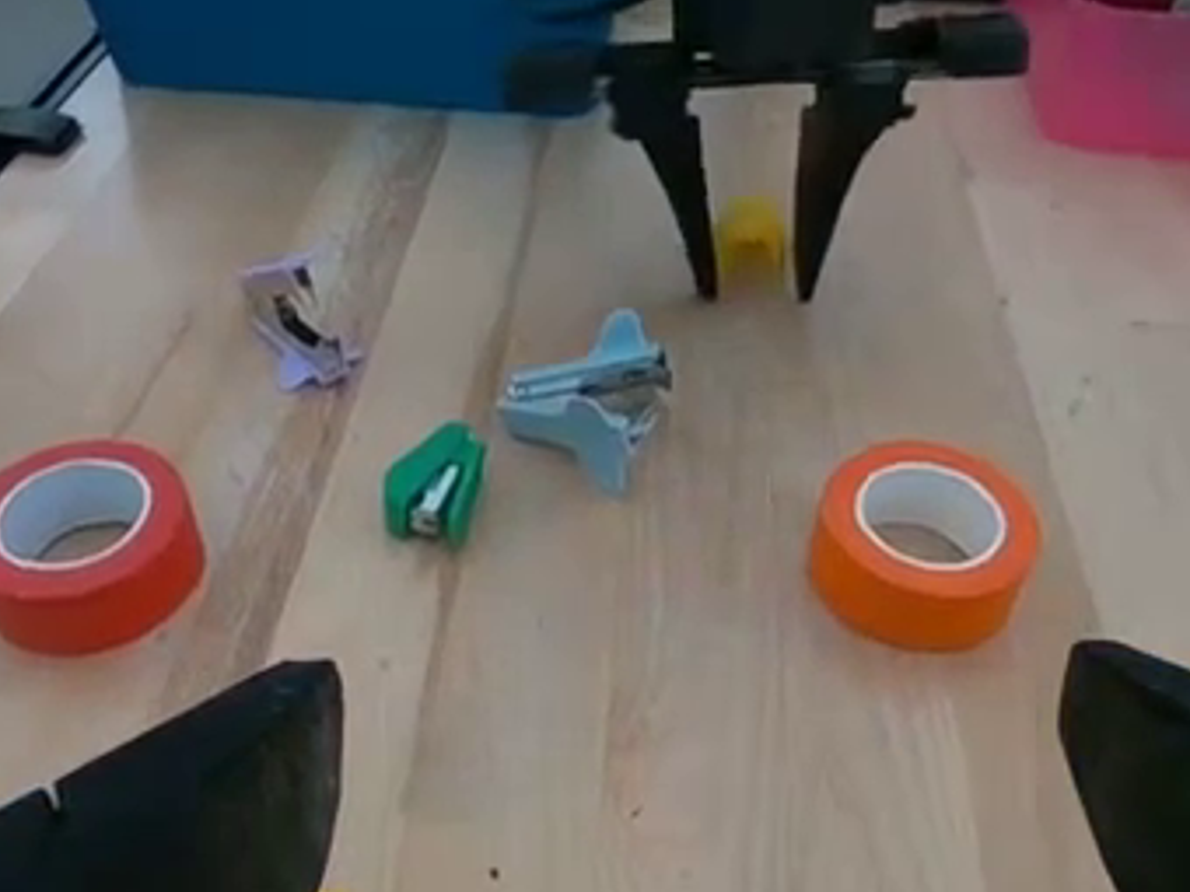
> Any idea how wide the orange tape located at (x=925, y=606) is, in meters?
About 0.057 meters
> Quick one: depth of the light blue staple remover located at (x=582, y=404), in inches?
About 13.7 inches
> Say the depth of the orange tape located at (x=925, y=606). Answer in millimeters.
About 306 millimeters
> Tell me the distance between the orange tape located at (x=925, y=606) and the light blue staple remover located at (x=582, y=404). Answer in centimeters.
About 11.8 centimeters
